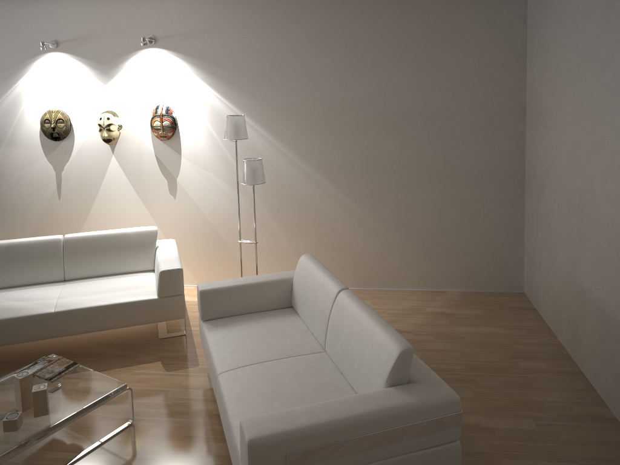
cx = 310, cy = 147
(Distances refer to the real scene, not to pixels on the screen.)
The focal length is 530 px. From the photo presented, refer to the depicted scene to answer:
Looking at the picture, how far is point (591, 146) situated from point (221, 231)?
325cm

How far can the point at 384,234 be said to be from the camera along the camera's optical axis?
4857 mm

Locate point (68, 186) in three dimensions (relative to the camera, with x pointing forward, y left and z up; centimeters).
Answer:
(520, 237, -38)

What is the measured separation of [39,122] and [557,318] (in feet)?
16.0

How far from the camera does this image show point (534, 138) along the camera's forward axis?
4370 millimetres

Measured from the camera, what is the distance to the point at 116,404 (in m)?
3.19

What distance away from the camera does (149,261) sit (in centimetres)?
441

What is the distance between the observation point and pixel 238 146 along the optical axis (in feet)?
16.2

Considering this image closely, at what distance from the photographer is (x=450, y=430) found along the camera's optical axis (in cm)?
218

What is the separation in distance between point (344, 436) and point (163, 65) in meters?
3.78

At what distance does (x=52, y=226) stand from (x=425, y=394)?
14.2 ft

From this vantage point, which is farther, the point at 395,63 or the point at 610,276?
the point at 395,63

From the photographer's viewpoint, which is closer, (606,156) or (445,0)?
(606,156)

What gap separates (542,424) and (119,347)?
9.40 ft

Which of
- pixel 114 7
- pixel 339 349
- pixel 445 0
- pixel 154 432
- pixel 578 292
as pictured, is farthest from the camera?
pixel 114 7

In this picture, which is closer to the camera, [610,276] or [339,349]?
[339,349]

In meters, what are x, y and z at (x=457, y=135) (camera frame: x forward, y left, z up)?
(4.68, -1.30, 0.10)

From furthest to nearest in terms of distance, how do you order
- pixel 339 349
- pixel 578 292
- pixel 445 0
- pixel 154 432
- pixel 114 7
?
1. pixel 114 7
2. pixel 445 0
3. pixel 578 292
4. pixel 154 432
5. pixel 339 349

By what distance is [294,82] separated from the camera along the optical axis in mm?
4814

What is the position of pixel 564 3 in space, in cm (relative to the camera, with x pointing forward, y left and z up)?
(362, -174, 98)

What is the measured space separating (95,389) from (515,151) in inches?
145

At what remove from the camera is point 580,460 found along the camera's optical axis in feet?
8.52

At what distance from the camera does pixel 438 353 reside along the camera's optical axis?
369cm
